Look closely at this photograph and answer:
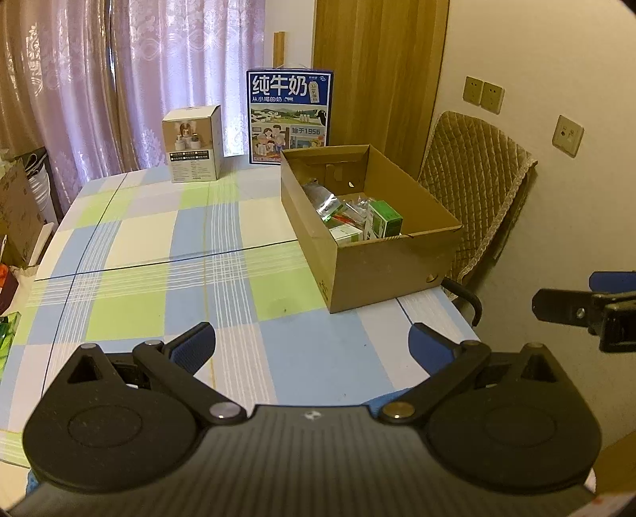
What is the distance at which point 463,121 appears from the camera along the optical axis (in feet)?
2.674

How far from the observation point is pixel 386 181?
23.99 inches

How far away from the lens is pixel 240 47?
4.111 ft

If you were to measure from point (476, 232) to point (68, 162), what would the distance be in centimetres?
203.1

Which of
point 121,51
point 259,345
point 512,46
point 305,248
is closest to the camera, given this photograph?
point 259,345

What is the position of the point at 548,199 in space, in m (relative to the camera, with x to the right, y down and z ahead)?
(0.658, -0.151, 0.626)

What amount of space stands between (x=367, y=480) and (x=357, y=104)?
1.011m

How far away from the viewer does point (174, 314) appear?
16.44 inches

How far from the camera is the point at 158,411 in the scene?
5.4 cm

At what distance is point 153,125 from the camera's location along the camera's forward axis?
137.5 centimetres

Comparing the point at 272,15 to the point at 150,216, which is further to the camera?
the point at 272,15

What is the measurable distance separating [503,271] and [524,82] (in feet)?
1.985

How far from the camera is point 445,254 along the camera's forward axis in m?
0.433

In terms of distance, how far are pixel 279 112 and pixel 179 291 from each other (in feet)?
1.731

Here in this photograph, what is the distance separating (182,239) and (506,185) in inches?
32.94

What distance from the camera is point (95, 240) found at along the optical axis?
537 mm

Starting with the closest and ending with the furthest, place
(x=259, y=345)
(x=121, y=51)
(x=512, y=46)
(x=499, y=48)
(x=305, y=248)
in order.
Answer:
(x=259, y=345) < (x=305, y=248) < (x=512, y=46) < (x=499, y=48) < (x=121, y=51)

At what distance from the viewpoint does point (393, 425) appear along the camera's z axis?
5.6 cm

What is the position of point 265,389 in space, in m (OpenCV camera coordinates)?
(-0.059, 0.170, 0.340)

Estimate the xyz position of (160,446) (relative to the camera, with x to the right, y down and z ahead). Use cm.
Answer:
(-3.0, 3.8, 4.4)

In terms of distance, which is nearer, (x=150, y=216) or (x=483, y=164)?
(x=150, y=216)

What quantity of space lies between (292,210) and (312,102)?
1.096ft

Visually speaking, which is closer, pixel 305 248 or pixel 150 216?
pixel 305 248
